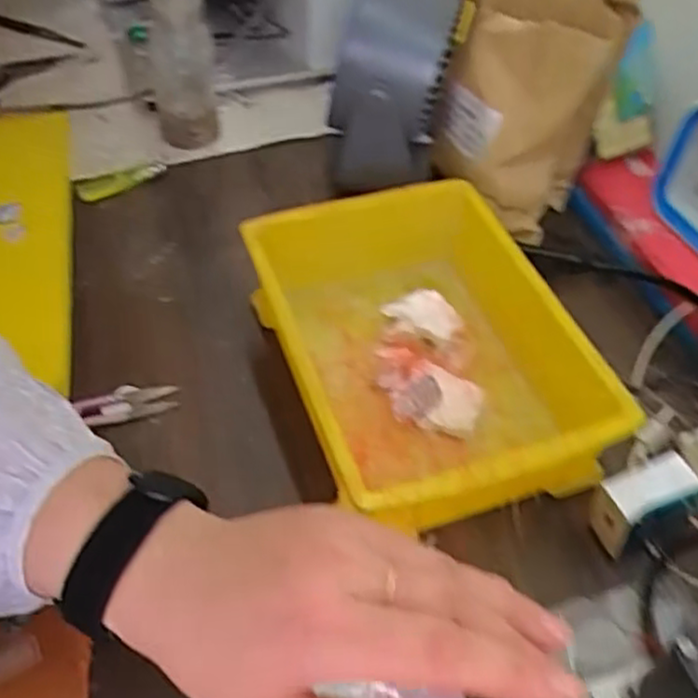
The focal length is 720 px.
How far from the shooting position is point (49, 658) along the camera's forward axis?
37.4cm

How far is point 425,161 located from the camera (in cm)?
69.7

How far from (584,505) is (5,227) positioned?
1.568 feet

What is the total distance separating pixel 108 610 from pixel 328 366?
0.853 ft

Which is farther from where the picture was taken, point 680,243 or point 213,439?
point 680,243

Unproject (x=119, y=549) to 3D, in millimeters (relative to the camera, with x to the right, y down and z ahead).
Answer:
(-90, 79, 285)

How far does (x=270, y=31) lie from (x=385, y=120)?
244 millimetres

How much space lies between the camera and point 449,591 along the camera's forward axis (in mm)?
251

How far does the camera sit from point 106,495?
294 mm

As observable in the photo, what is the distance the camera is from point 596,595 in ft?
1.39

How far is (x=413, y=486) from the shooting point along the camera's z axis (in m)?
0.38

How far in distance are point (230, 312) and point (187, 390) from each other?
7.4 centimetres

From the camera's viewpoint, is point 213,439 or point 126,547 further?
point 213,439

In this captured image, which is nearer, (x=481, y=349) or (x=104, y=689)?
(x=104, y=689)

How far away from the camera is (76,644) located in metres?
0.38

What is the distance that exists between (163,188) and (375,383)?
289mm

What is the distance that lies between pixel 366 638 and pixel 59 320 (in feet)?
1.50

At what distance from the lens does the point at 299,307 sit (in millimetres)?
535

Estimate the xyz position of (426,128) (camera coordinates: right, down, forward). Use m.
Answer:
(0.067, -0.189, 0.620)

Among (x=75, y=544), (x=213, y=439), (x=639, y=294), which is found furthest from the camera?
(x=639, y=294)

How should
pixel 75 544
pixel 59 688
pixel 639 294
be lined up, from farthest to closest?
pixel 639 294
pixel 59 688
pixel 75 544

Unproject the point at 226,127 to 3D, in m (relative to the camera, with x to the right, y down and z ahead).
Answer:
(-0.121, -0.219, 0.716)

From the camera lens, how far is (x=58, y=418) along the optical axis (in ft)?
1.07
